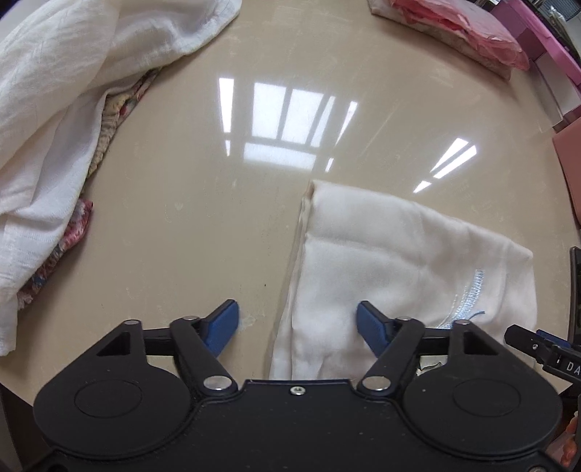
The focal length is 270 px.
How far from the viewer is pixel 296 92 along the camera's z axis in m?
0.20

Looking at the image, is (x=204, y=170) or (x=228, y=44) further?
(x=228, y=44)

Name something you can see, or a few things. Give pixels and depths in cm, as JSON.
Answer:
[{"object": "beige table", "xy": [203, 203], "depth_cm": 16.8}]

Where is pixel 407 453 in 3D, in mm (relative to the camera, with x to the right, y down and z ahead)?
(21, 41, 36)

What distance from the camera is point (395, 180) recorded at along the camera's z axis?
199mm

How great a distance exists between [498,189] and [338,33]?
0.24 metres

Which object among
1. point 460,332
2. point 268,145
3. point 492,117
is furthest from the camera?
point 492,117

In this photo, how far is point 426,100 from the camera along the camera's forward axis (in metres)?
0.23

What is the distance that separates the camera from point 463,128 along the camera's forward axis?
235mm

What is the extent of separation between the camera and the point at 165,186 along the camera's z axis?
16.6cm

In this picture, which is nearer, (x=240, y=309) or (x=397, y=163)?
(x=240, y=309)

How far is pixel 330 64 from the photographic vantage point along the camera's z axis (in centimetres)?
21.8

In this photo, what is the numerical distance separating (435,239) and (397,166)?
6.7cm

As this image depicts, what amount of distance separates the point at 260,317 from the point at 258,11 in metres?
0.32

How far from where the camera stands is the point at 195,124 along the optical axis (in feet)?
0.59

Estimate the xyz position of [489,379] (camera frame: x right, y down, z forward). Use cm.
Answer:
(5.1, 3.7, 5.0)

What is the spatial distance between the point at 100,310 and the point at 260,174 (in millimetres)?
145

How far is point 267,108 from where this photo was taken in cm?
19.3
